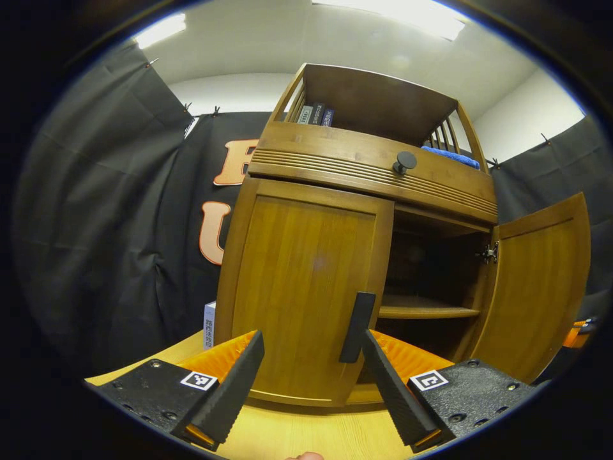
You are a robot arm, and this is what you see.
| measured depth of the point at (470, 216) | 337 mm. |
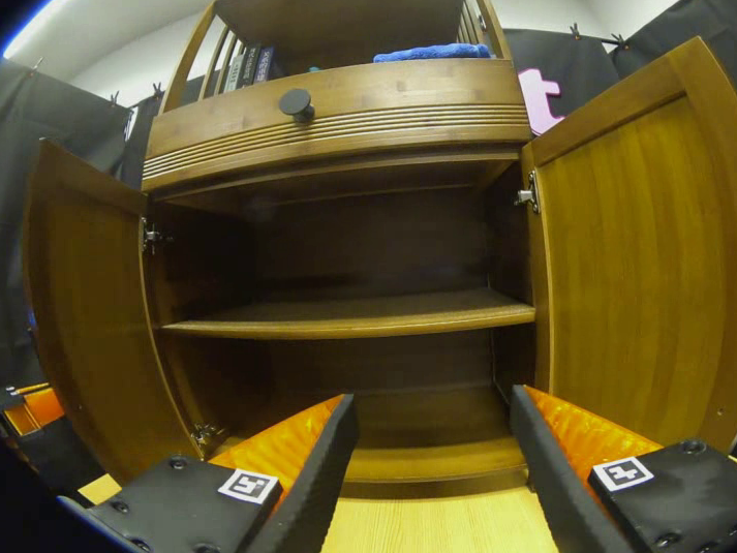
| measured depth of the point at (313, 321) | 467 mm. |
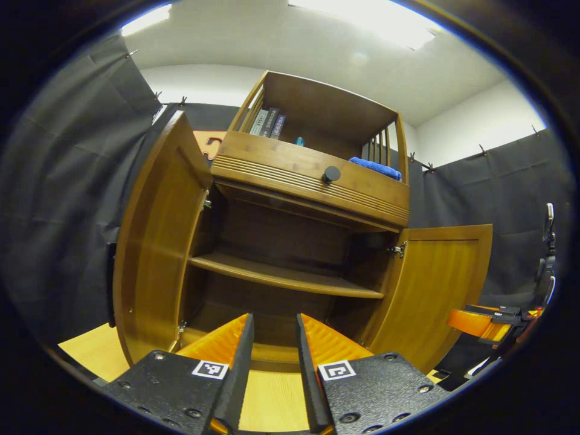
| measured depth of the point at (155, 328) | 205 mm. |
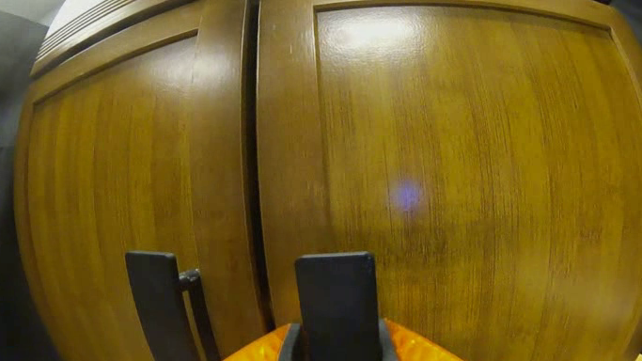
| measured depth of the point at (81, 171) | 189 mm. |
